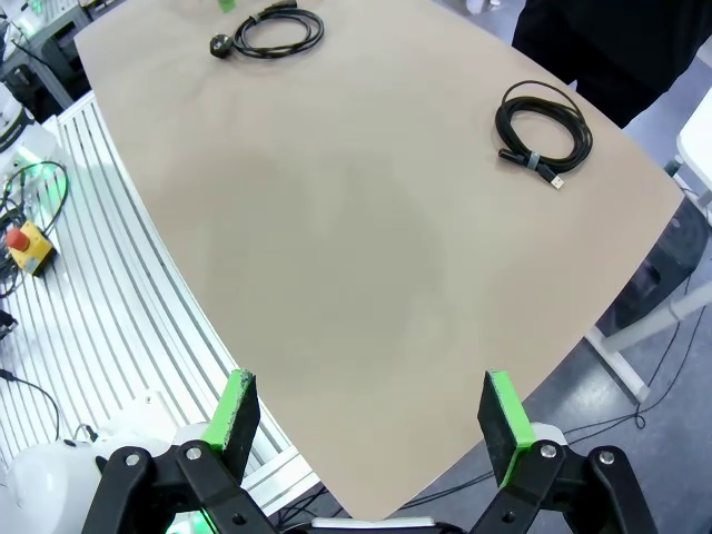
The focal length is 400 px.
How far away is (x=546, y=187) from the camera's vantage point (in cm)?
44.8

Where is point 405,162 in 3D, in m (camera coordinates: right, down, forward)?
(0.058, -0.136, 0.470)

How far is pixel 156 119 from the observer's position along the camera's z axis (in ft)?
1.763

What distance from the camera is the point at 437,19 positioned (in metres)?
0.585

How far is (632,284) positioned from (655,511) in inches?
33.58

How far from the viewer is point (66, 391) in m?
0.534

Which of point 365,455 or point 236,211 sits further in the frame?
point 236,211

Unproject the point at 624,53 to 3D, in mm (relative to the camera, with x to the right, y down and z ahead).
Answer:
(484, -403, 533)

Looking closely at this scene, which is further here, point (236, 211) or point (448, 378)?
point (236, 211)

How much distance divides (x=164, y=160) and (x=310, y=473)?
0.469m

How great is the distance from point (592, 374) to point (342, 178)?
1.195 m

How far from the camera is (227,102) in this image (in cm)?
53.4

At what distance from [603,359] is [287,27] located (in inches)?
53.91

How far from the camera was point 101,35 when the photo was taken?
0.688 metres

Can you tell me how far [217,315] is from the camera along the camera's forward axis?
0.414 meters

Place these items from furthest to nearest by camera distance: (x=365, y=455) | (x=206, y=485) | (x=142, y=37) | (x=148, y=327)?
(x=142, y=37)
(x=148, y=327)
(x=365, y=455)
(x=206, y=485)

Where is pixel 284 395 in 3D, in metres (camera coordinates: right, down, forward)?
(-0.072, 0.117, 0.380)

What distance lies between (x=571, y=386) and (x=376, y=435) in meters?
1.112

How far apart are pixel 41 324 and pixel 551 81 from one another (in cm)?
97.1

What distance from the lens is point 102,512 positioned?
0.067 meters

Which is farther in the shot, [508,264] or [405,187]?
[405,187]

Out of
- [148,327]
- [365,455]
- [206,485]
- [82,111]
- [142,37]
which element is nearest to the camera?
[206,485]

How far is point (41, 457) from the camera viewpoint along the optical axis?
0.869 feet
